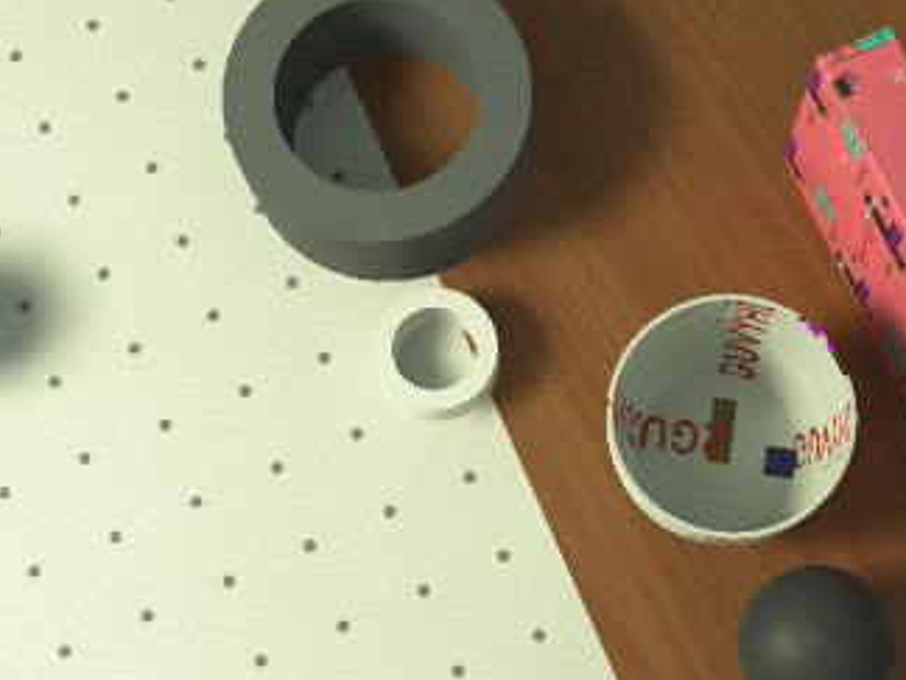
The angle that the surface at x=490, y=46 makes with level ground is 1°.
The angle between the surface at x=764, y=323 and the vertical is 5°.
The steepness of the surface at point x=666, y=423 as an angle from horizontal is 0°.
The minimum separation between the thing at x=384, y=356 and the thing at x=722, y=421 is 5.1 cm.
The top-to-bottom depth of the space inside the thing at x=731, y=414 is 6.1 cm.
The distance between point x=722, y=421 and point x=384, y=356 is 12.9 cm.
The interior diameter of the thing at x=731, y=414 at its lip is 8.1 cm.
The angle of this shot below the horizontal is 74°.
